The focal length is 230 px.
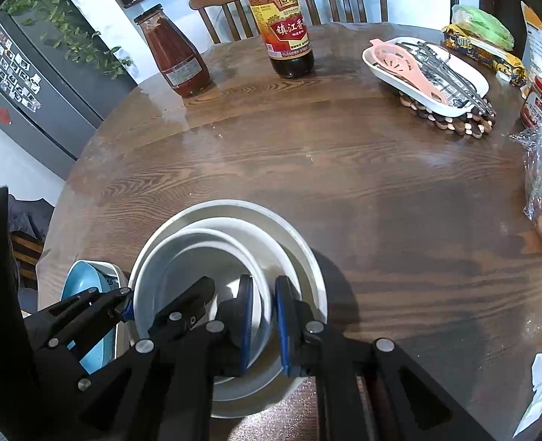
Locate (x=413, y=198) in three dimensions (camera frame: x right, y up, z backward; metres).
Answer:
(0.125, 0.019, -0.172)

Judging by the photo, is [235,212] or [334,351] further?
[235,212]

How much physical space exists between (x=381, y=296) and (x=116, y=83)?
61.36 inches

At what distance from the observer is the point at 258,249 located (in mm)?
128

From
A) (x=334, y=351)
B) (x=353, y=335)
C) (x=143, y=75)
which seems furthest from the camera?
(x=143, y=75)

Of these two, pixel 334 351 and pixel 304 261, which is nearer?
pixel 334 351

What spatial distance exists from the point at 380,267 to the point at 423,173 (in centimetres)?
10.1

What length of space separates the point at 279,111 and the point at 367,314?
238mm

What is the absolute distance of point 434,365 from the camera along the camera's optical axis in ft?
0.371

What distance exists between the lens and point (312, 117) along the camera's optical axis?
240 mm

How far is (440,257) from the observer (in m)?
0.146

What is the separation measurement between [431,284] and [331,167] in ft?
0.445

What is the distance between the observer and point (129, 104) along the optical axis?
1.441 ft

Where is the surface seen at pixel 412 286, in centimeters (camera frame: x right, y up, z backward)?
(10.8, -5.0, -14.5)

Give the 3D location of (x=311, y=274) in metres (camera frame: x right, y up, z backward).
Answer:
(0.022, -0.028, -0.117)

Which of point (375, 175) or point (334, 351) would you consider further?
point (375, 175)

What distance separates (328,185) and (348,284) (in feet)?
0.289

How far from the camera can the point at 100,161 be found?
0.359m

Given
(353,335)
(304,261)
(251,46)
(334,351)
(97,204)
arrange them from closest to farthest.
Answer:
(334,351)
(304,261)
(353,335)
(97,204)
(251,46)

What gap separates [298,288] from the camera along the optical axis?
0.370 feet

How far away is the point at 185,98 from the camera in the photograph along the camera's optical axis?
345 millimetres

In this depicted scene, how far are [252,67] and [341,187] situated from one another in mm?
285

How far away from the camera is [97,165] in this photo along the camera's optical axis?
357 mm
